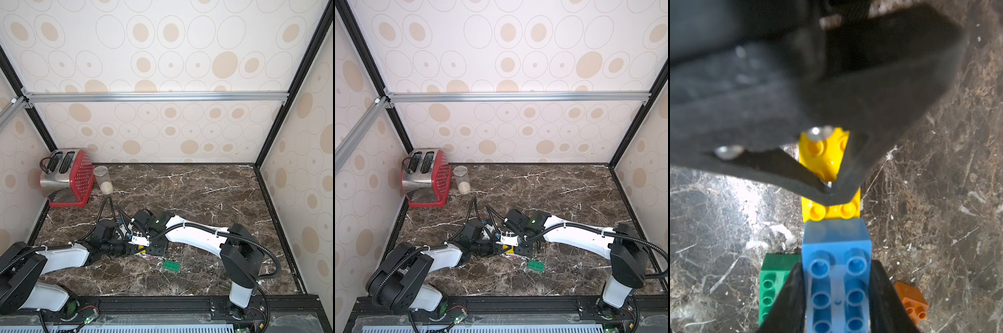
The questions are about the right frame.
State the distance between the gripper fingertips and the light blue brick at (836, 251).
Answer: Roughly 1.6 cm.
